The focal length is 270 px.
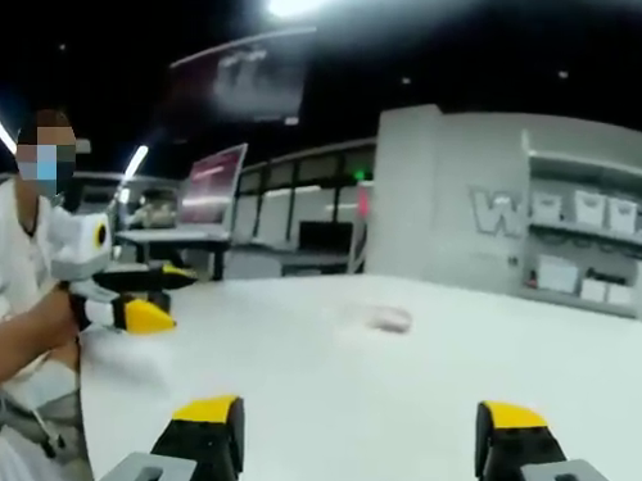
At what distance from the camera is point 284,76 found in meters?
0.520

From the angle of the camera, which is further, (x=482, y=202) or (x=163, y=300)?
(x=482, y=202)

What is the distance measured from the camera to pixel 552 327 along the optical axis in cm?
36.7

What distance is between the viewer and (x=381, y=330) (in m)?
0.360

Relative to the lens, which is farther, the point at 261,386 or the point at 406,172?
the point at 406,172

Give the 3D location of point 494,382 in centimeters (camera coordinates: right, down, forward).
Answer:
(16.9, 13.7, 19.8)

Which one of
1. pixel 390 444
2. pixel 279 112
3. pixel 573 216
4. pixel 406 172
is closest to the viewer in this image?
pixel 390 444

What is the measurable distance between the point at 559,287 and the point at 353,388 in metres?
1.763

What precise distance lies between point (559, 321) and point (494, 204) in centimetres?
169.4

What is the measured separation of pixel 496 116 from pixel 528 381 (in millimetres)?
2439

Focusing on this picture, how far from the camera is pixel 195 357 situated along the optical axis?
0.232 m

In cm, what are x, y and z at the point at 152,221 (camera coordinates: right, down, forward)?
(-223.1, -32.2, 307.2)

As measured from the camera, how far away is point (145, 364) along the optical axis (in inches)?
7.65

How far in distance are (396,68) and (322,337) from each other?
2.472m

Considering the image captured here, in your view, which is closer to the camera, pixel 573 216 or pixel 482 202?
pixel 573 216

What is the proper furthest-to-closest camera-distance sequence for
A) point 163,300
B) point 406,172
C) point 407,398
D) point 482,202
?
point 406,172 → point 482,202 → point 163,300 → point 407,398

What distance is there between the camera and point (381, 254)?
2.328 meters

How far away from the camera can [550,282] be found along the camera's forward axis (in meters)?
1.229

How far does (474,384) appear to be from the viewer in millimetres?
200

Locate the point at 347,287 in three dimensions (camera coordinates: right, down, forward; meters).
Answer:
(0.069, 0.125, 0.702)

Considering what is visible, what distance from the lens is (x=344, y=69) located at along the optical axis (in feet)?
7.094

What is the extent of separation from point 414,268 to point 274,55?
1963mm

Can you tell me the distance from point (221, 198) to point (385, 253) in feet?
6.296
